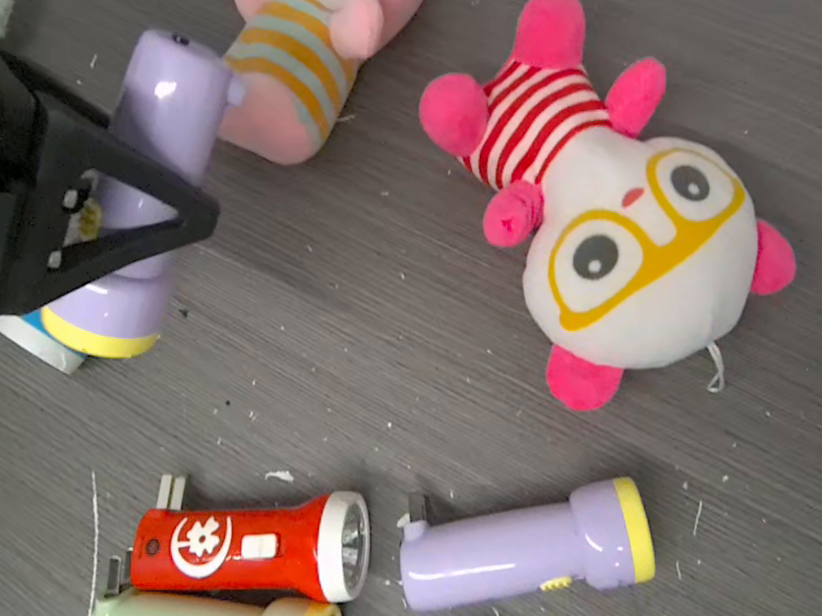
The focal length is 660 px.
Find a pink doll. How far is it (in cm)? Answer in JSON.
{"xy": [656, 252], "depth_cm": 30.5}
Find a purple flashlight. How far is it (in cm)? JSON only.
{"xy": [504, 554], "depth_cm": 31.0}
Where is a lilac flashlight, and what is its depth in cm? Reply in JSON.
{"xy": [184, 87], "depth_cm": 24.6}
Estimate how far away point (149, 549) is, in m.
0.33
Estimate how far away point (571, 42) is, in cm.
35.8
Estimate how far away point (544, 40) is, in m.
0.36
